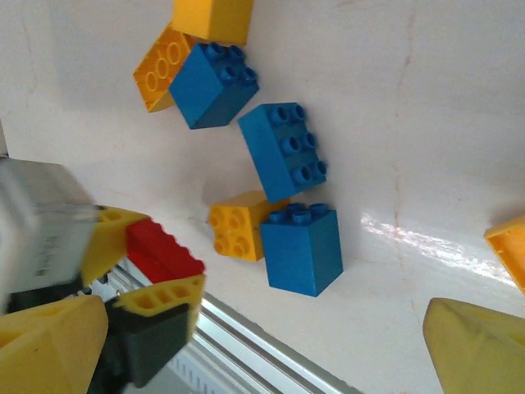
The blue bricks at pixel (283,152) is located 3 inches from the end effector's fingertips.
